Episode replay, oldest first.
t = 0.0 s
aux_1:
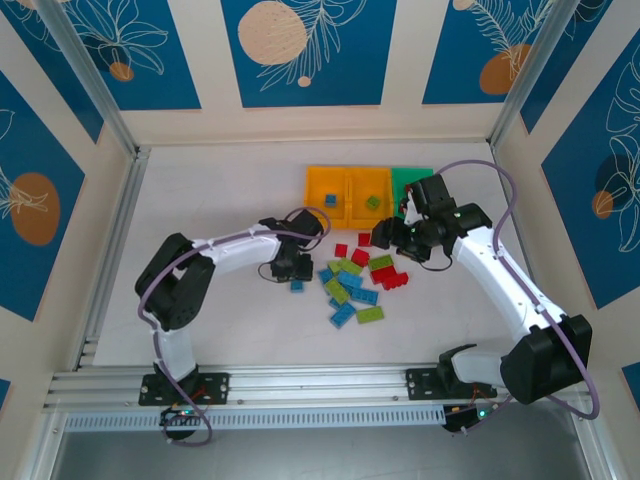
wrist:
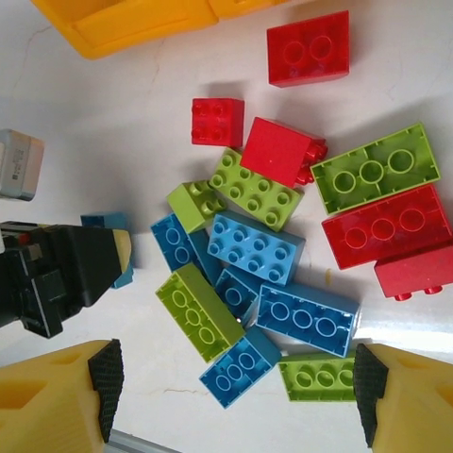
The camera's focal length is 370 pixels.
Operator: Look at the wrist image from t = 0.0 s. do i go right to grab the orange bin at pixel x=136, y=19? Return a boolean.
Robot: False
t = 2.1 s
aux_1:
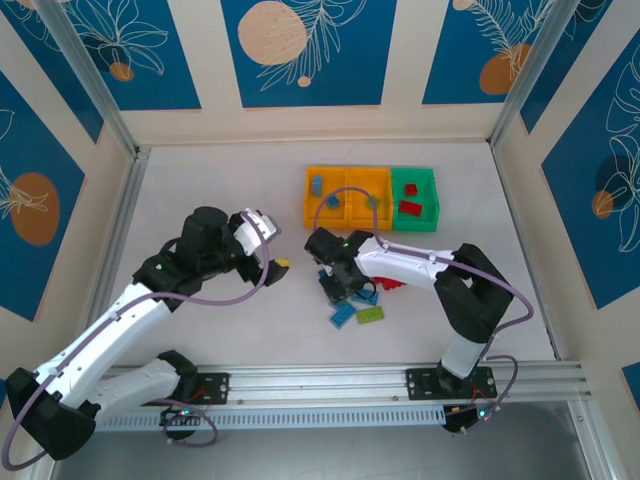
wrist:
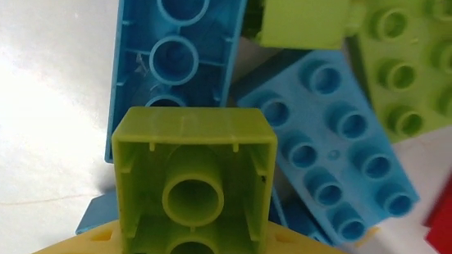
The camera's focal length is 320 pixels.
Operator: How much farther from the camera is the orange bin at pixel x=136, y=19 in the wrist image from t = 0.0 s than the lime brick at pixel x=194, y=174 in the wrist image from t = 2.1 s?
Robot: 0.179 meters.
